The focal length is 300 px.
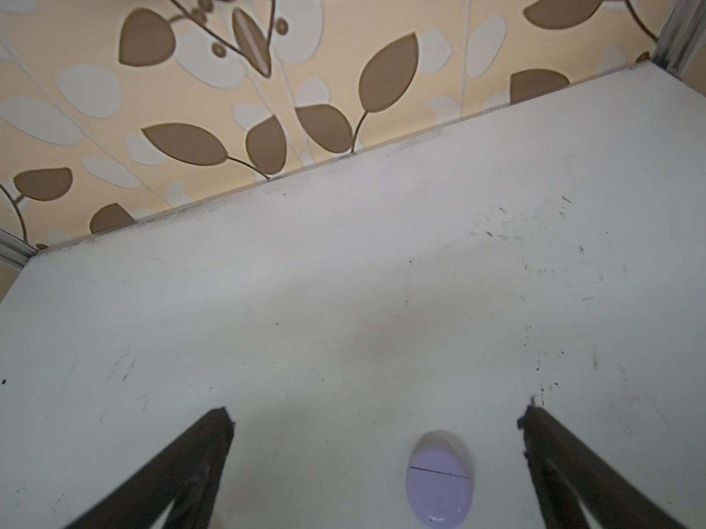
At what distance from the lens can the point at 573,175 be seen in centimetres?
34.4

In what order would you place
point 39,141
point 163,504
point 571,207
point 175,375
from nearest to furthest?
point 163,504, point 571,207, point 175,375, point 39,141

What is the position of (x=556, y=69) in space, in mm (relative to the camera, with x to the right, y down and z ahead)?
(322, -289, 436)

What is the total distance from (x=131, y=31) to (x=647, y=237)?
627 millimetres

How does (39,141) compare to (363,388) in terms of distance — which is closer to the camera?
(363,388)

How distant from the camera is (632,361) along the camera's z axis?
23.2 cm

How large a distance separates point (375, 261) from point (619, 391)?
0.833 ft

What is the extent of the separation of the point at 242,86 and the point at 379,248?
298mm

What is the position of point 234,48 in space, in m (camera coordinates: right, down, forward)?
(-0.154, -0.268, 0.397)

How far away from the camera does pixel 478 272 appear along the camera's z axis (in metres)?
0.317

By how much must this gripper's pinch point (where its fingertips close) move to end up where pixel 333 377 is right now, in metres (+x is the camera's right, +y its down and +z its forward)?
(-0.025, 0.059, 0.211)

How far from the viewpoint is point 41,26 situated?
1.225ft

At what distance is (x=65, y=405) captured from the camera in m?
0.393

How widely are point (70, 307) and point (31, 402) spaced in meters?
0.131

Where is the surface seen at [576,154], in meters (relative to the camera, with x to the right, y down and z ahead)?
(0.290, -0.133, 0.358)

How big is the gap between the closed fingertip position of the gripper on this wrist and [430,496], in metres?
0.172

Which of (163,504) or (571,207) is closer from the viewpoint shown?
(163,504)

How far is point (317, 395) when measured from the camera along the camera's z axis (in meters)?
0.302

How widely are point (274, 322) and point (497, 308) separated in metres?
0.249

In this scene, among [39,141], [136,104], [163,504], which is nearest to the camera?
[163,504]

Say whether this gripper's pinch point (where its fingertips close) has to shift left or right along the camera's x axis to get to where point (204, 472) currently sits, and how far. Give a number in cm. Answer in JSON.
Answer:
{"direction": "left", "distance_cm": 4.7}

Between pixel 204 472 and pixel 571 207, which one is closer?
pixel 204 472

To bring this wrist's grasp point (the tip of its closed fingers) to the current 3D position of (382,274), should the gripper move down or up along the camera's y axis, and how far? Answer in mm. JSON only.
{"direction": "up", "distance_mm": 38}

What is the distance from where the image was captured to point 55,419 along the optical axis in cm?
38.6

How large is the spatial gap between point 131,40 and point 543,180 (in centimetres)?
54.1

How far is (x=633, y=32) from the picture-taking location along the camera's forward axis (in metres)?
0.401

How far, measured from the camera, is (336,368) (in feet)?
1.016
